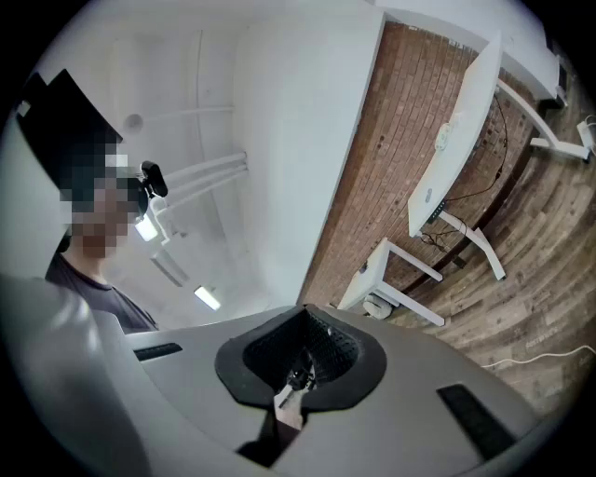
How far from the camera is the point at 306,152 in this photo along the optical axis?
1229 millimetres

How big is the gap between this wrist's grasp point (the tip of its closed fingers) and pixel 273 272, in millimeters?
3292

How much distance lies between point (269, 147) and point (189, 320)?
13.536 ft

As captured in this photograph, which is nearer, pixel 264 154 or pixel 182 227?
pixel 264 154

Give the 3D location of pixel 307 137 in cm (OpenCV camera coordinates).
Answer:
(3.9, -91.4, 113.8)

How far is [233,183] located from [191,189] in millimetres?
838

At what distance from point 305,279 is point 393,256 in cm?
180.5

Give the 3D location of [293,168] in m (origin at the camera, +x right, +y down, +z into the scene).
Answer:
(-0.104, -0.734, 1.414)

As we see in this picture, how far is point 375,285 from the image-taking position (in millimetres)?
921

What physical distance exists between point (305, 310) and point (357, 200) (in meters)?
1.43

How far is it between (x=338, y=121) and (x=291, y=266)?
7.423 ft

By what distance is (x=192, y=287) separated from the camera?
2.41 meters

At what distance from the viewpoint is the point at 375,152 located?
100.9cm

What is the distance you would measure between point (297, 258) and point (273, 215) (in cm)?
79.9

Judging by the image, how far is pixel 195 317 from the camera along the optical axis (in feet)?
9.14

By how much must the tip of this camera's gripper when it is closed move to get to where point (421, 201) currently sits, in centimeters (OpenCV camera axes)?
(73.1, -26.9, 59.9)

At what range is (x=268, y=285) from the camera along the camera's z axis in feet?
13.16

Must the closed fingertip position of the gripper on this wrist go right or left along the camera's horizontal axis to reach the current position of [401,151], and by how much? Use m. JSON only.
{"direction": "right", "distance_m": 0.788}

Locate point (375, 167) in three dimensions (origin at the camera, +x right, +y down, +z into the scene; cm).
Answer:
(62.8, -60.7, 107.7)

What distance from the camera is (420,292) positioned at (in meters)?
1.28

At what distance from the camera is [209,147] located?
4.844ft

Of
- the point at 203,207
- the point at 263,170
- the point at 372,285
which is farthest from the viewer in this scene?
the point at 203,207

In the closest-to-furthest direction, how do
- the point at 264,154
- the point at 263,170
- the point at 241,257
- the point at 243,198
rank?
1. the point at 264,154
2. the point at 263,170
3. the point at 243,198
4. the point at 241,257

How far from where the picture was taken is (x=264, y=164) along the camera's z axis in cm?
161.4

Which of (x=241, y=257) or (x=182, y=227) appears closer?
(x=182, y=227)

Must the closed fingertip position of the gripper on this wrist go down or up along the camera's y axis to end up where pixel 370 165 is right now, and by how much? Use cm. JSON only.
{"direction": "up", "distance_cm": 68.4}
